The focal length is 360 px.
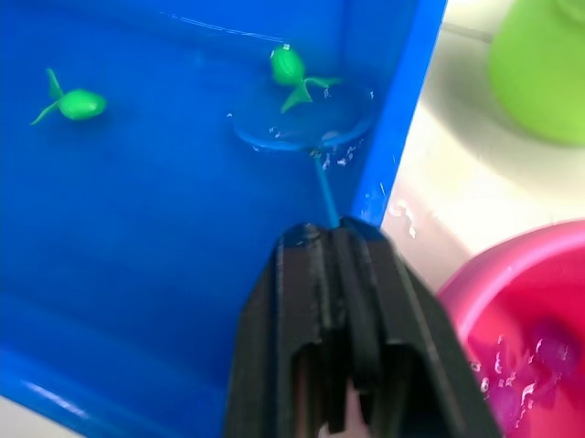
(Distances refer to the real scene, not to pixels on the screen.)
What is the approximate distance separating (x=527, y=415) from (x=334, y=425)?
0.14 metres

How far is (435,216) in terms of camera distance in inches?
7.93

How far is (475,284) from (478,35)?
0.720 ft

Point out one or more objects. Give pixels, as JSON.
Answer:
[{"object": "net", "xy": [301, 127]}]

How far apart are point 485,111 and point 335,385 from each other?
8.80 inches

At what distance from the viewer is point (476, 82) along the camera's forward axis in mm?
234

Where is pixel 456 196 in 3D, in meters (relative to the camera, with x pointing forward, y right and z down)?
(0.207, 0.095, -0.011)

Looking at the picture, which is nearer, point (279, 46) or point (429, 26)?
point (429, 26)

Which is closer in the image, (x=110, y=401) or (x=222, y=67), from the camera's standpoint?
(x=110, y=401)

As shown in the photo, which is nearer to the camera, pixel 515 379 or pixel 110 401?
pixel 110 401

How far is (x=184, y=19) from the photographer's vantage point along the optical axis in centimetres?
21.5

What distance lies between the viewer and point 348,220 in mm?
80

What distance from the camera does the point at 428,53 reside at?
0.12 m

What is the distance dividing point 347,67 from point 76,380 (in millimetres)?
187

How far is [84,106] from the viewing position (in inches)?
7.40

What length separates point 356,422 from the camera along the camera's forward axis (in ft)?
0.21

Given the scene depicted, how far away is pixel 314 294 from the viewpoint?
0.205 feet

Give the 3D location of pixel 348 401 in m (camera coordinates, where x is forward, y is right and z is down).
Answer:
(0.065, 0.010, 0.034)
